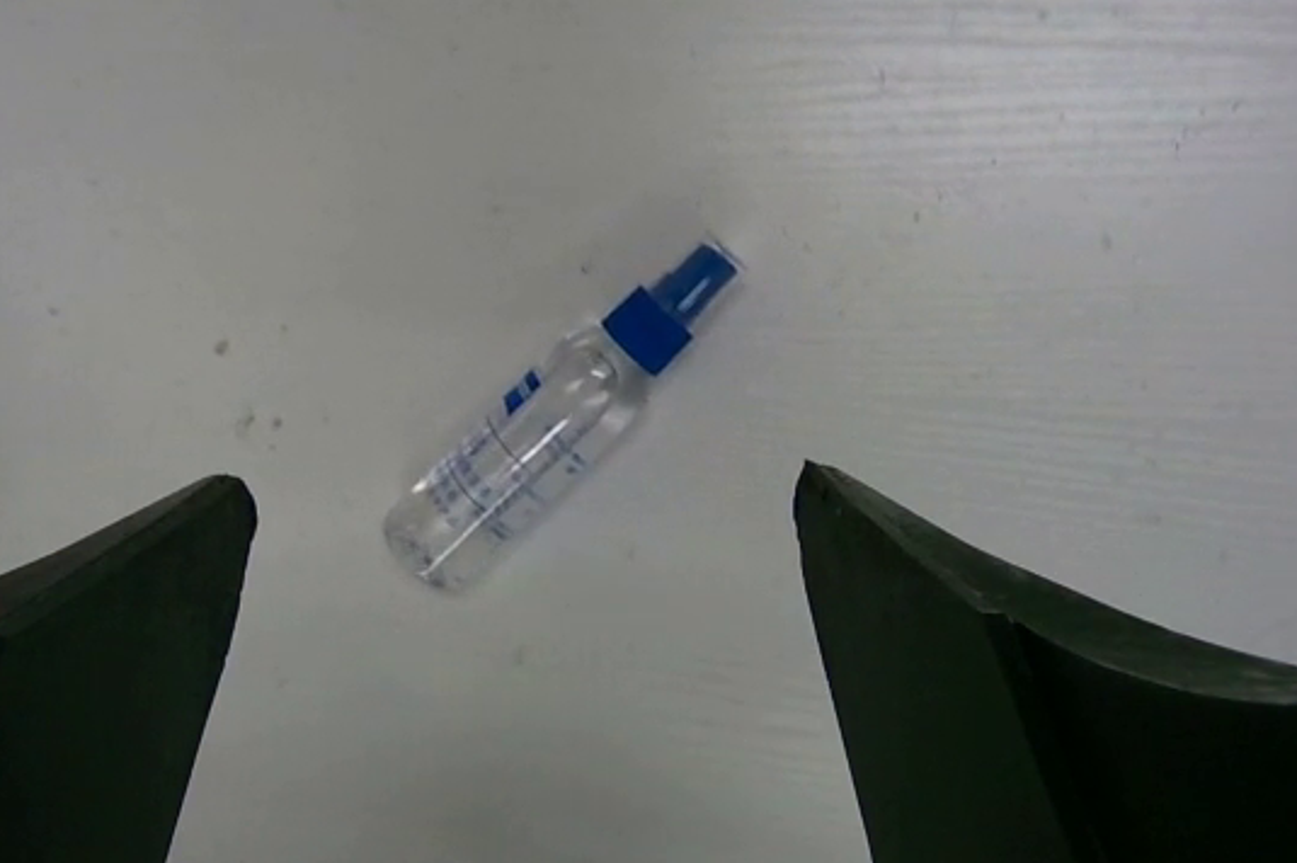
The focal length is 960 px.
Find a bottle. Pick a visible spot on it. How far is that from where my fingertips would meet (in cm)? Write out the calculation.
Where the fingertips would meet: at (521, 492), depth ≈ 14.9 cm
Bottle: at (541, 435), depth ≈ 27.0 cm
Forward = object depth − fingertip depth = 27.0 − 14.9 = 12.1 cm
Right of the fingertips ≈ 0.1 cm
Down from the fingertips ≈ 0.0 cm
Total distance = √(forward² + right² + down²) = √(12.1² + 0.1² + 0.0²) = 12.1 cm
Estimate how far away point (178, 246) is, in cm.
32.9
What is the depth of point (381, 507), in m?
0.312
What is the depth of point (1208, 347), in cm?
25.4
